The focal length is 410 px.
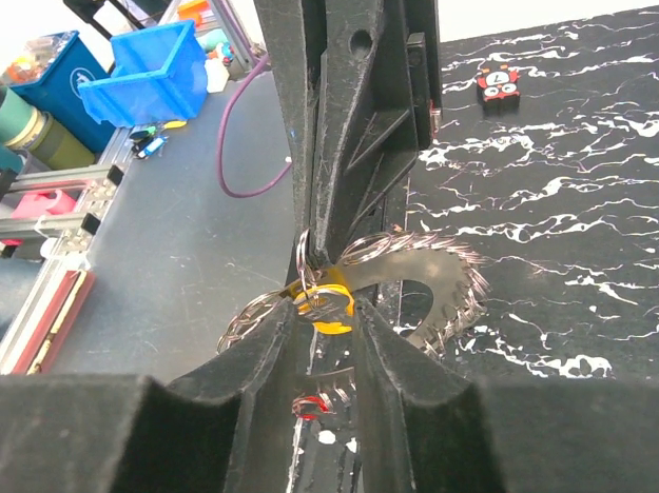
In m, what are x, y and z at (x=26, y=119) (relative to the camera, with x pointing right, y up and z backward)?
(-1.393, 0.585, -1.888)

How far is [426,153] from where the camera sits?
58.1cm

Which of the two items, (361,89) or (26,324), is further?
(26,324)

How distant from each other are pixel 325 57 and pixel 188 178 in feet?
2.022

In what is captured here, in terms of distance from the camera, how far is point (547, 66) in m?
0.597

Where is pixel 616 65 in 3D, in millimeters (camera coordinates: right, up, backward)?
(392, 247, -561)

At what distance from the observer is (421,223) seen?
524mm

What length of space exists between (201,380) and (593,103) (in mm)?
632

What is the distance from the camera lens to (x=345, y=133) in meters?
0.147

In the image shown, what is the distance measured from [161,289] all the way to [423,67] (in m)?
0.531

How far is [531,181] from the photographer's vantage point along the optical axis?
1.667 feet

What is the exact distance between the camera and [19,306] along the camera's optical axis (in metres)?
0.710

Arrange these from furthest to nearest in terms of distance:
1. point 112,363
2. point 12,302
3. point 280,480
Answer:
1. point 12,302
2. point 112,363
3. point 280,480

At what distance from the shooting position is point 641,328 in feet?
1.283

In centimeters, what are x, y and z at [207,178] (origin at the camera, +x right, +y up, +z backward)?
(-20.6, 11.4, -69.7)

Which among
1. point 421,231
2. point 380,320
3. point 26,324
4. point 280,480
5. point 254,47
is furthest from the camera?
point 254,47

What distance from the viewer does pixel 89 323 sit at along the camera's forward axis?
60.7cm

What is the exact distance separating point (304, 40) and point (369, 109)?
0.125 feet

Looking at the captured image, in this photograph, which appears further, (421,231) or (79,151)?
(79,151)

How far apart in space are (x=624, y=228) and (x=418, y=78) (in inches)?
15.53

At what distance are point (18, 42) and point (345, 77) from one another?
2.611 meters

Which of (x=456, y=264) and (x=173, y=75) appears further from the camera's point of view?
(x=173, y=75)

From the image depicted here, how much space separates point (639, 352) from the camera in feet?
1.251
